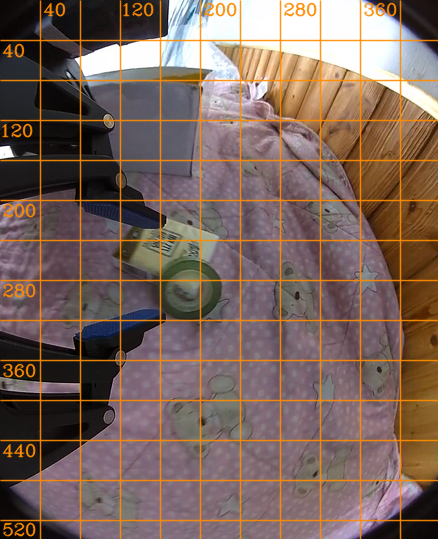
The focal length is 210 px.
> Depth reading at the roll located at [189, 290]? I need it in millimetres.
153 mm
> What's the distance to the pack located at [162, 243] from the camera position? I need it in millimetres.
161 mm
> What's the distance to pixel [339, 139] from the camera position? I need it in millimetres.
228 mm
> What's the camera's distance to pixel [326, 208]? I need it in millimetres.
209 mm
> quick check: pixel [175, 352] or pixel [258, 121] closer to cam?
pixel [175, 352]
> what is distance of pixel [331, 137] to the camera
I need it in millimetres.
243 mm
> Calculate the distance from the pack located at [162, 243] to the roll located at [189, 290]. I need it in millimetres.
43 mm
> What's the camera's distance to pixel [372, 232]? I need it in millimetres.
186 mm
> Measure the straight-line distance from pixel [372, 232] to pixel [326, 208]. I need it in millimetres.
63 mm
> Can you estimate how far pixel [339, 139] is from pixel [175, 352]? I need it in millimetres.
345 mm
